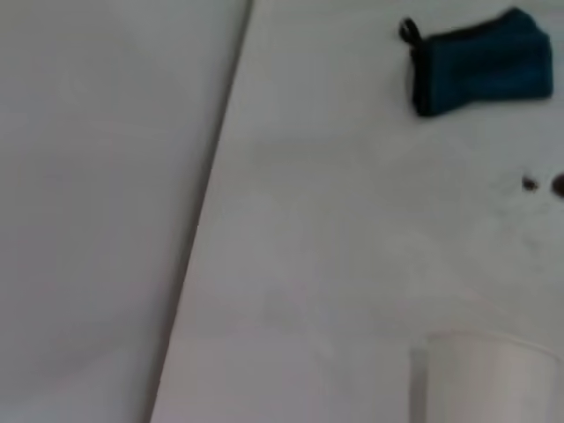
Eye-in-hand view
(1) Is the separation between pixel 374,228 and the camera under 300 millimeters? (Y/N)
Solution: N
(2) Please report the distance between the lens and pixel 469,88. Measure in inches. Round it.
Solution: 18
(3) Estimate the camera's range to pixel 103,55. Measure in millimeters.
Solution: 390
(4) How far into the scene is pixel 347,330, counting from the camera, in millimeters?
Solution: 402
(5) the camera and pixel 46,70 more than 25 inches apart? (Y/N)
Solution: N
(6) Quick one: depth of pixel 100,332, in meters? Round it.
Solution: 0.39
